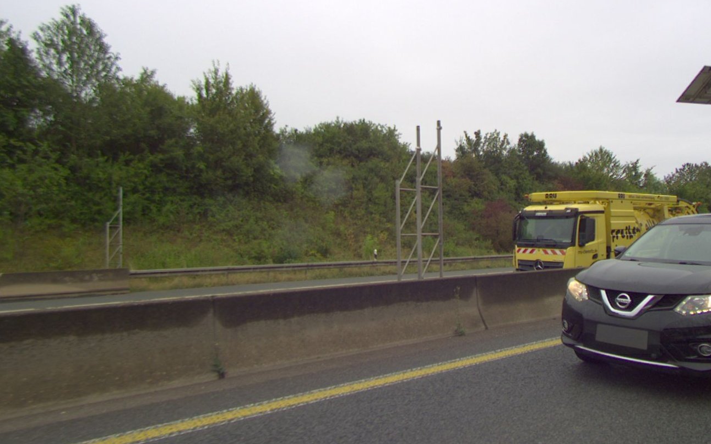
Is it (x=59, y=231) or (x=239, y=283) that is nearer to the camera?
(x=239, y=283)

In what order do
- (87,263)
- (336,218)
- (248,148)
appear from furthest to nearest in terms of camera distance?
(336,218), (248,148), (87,263)

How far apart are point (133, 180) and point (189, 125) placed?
454 cm

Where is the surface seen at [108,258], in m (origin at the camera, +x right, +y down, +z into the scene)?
(-10.21, 1.48, 23.88)

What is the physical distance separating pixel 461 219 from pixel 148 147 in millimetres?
23324

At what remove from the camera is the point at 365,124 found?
45793 millimetres

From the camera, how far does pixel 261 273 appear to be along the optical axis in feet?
90.5

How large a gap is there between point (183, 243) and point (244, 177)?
6744mm

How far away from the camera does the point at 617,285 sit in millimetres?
5020

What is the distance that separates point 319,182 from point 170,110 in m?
10.9

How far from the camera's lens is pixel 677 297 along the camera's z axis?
4.68 m

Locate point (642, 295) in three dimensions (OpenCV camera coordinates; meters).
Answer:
(2.65, 0.65, 4.83)

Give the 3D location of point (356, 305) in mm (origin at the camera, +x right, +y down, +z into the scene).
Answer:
(26, 983, 6722)

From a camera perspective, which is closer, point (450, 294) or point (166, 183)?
point (450, 294)

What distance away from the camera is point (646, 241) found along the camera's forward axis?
6282mm

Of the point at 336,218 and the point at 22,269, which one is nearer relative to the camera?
the point at 22,269

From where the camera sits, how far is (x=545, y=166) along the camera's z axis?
54.7 m

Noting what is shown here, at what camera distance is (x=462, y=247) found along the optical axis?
36375 mm

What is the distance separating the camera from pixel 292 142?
38.3 m

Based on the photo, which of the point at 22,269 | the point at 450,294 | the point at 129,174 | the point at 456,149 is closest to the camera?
the point at 450,294

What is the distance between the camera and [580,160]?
56.0 meters

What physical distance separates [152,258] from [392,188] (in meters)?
20.2

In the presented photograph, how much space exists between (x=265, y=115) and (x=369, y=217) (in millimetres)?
9746
